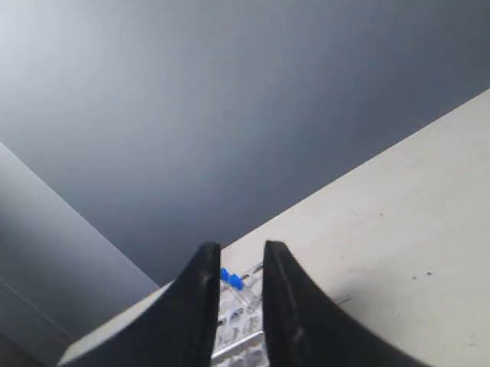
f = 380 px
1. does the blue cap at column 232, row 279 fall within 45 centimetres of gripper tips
Yes
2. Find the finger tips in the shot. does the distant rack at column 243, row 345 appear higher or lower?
Lower
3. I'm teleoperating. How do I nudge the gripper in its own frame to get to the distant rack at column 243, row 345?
Right by 0.2 centimetres, down by 21.5 centimetres and forward by 18.0 centimetres
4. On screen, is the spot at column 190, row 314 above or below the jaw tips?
Below
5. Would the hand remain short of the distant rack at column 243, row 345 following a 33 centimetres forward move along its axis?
No
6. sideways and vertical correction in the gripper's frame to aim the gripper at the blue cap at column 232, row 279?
Left by 1.0 centimetres and down by 19.7 centimetres
